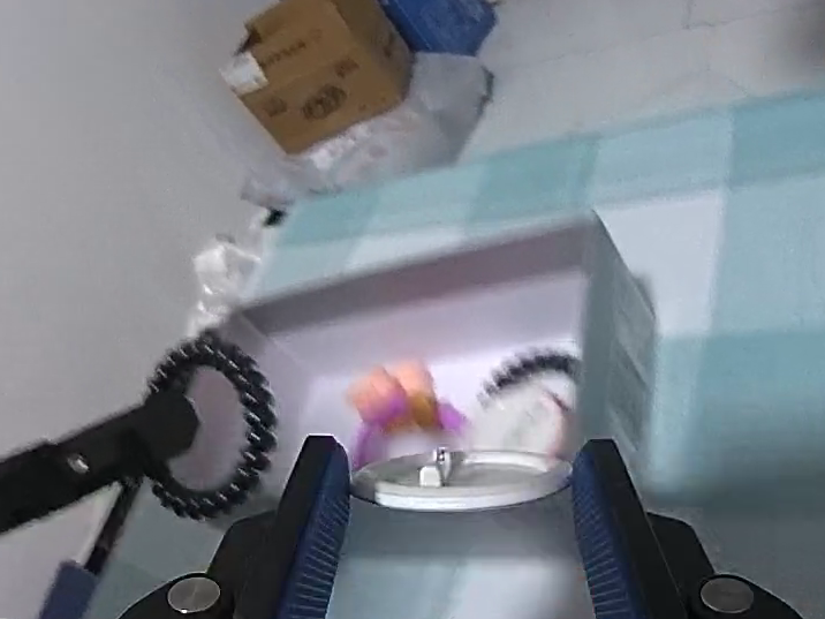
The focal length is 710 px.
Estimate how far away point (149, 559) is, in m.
0.32
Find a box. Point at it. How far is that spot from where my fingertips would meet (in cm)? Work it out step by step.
Where the fingertips would meet: pixel (469, 470), depth ≈ 12.9 cm
Box: pixel (319, 65), depth ≈ 113.0 cm
Ahead = object depth − fingertip depth = 113.0 − 12.9 = 100.1 cm
Right of the fingertips ≈ -24.0 cm
Down from the fingertips ≈ -38.4 cm
Total distance = √(ahead² + right² + down²) = √(100.1² + (-24.0)² + (-38.4)²) = 109.9 cm
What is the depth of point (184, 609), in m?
0.07
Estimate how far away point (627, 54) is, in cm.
117.0
